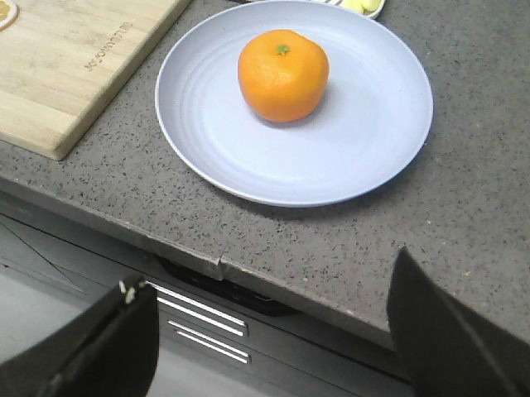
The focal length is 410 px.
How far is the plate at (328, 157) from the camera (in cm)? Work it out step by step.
Real size ≈ 22.4 cm
Opposite edges: (156, 103), (432, 103)
Apparent size = 432 - 156 = 276 px
Depth = focal length * real size / apparent size = 410 * 22.4 / 276 = 33.3 cm
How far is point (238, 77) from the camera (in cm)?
33.1
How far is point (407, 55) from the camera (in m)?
0.36
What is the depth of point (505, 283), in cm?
28.6
